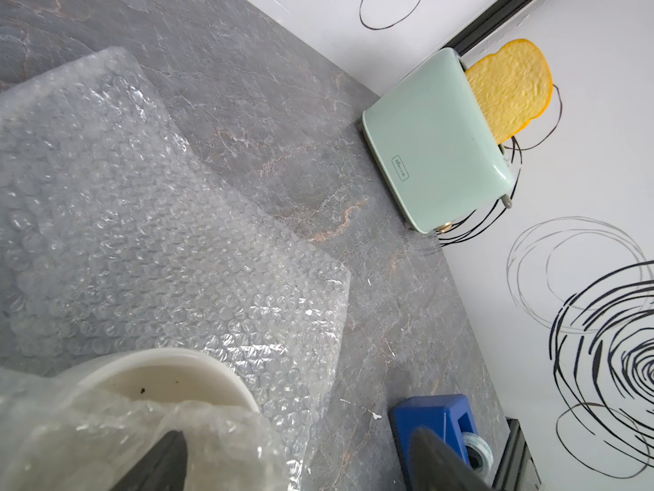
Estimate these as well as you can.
Prompt: To slip past the blue tape dispenser at column 435, row 417 without contact, should the gripper travel along the right or left part of the frame?
Response: left

Prompt: If the wrist turned the camera toward the bubble wrap at column 79, row 208, would it be turning left or right?
Response: left

